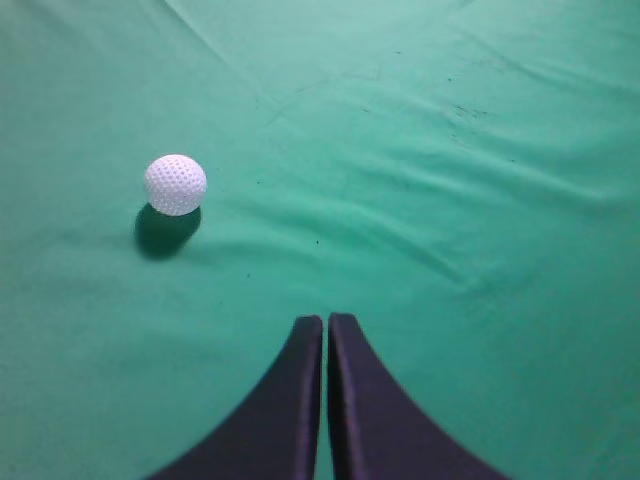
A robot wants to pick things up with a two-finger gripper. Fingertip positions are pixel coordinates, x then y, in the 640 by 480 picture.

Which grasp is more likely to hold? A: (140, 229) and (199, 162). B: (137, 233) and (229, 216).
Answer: A

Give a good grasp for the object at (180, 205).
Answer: [[132, 206], [222, 190]]

